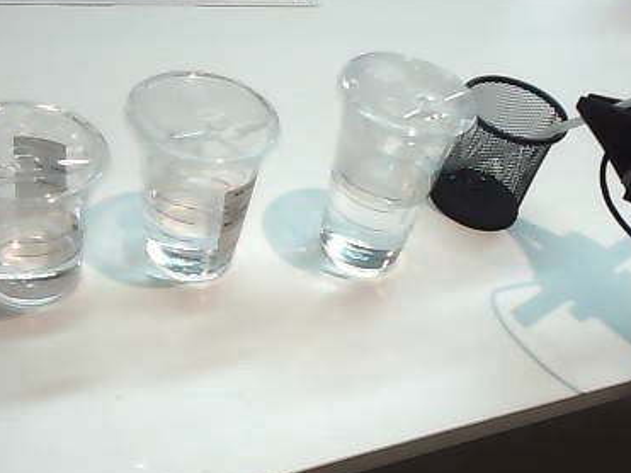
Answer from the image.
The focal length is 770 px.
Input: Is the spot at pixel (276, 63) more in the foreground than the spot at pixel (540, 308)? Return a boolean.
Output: false
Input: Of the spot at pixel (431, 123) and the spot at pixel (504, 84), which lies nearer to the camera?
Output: the spot at pixel (431, 123)
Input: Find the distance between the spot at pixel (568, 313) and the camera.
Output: about 61.8 centimetres
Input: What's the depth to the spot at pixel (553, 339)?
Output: about 59.3 centimetres
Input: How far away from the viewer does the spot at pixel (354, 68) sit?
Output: about 52.8 centimetres
